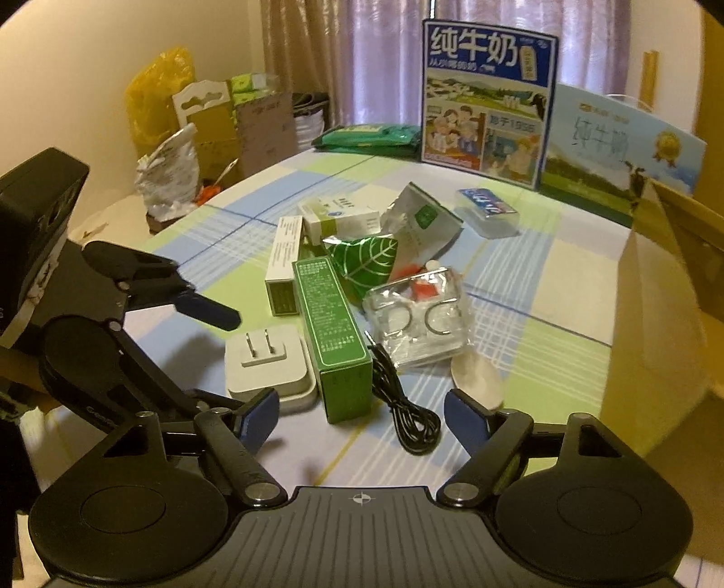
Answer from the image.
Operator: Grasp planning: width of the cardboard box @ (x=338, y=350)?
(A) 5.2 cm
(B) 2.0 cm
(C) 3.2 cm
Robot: C
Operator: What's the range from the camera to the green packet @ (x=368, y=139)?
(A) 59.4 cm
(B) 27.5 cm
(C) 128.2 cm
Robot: A
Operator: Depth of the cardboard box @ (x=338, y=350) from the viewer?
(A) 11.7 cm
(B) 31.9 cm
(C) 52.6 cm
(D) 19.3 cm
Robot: D
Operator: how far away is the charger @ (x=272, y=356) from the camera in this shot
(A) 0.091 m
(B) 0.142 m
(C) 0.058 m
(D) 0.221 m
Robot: D
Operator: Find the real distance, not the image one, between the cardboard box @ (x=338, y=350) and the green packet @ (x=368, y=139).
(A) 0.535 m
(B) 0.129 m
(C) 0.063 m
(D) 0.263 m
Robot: A
